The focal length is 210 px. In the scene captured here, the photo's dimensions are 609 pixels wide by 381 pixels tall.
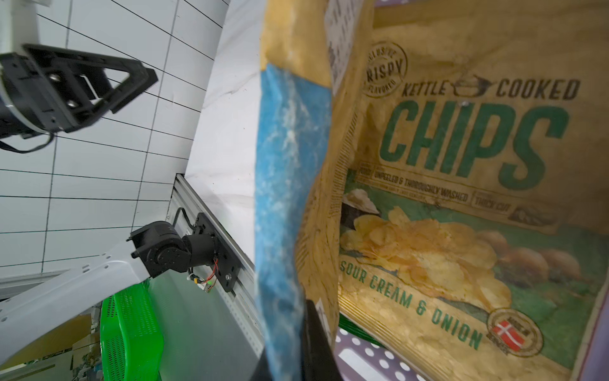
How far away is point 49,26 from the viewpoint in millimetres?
395

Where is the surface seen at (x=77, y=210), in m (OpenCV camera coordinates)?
(-0.536, 0.045, 0.521)

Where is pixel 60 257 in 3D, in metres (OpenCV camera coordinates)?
(-0.589, 0.155, 0.531)

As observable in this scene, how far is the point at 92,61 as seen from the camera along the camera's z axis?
0.622 feet

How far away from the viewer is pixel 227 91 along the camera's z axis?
52.8 centimetres

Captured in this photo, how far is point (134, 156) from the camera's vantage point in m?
0.560

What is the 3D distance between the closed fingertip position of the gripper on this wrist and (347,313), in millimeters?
153

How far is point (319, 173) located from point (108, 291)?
422 millimetres

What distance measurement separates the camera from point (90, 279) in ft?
1.026

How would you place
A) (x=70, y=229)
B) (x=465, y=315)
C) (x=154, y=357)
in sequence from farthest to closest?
(x=154, y=357) → (x=70, y=229) → (x=465, y=315)

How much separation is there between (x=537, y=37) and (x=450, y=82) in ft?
0.148

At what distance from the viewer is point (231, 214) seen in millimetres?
467

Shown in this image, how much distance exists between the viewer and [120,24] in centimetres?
45.8

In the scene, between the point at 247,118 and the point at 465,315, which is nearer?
the point at 465,315

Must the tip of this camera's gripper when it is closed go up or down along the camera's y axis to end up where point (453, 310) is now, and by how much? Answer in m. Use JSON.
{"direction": "down", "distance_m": 0.041}

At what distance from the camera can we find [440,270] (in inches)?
7.00

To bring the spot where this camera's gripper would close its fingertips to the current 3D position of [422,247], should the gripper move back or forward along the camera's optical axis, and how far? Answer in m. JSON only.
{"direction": "forward", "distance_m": 0.088}

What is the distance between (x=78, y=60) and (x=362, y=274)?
322mm

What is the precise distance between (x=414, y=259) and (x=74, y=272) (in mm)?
455

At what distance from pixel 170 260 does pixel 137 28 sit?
485 mm

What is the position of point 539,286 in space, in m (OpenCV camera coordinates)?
(0.162, 0.060, 0.142)

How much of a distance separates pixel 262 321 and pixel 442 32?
0.210 meters

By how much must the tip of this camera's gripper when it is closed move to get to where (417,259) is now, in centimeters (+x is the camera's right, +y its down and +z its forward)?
(10.6, 0.6, 9.3)

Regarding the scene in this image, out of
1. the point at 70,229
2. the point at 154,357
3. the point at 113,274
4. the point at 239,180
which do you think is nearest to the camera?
the point at 113,274

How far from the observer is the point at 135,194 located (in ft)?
1.955

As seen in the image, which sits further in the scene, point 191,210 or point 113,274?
point 191,210
